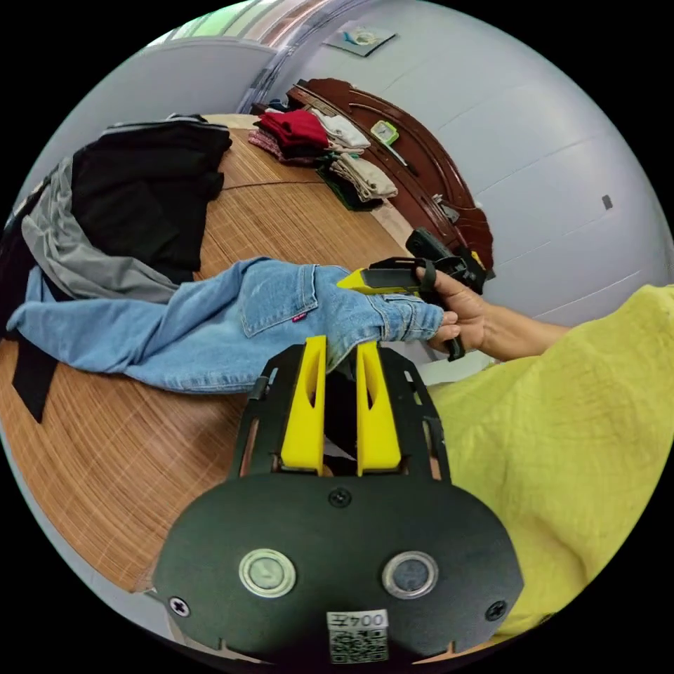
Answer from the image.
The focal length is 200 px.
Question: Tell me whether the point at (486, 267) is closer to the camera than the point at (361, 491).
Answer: Nope.

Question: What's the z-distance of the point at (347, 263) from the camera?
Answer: ~74.4 cm.

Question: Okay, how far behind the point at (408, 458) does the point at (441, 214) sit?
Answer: ~96.3 cm.

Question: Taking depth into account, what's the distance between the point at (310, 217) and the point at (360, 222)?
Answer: ~34.0 cm.

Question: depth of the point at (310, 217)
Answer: ~69.6 cm.

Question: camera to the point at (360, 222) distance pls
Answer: ~92.1 cm.

